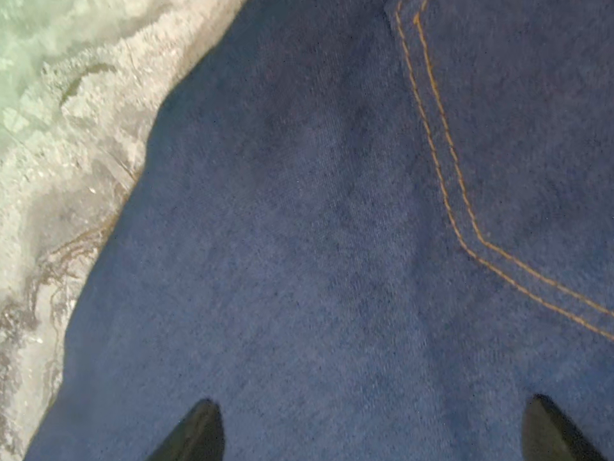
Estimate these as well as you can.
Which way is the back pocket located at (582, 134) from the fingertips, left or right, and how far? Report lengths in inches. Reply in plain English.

To line the gripper up with the back pocket located at (582, 134), it needs to move 2.5 inches right.

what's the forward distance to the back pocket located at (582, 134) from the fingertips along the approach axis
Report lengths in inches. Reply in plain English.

For the fingertips to be even with the back pocket located at (582, 134), the arm must advance 2.2 inches.

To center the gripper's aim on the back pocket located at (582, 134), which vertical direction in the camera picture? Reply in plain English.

For pointing at the back pocket located at (582, 134), the required shift in the wrist image is up.

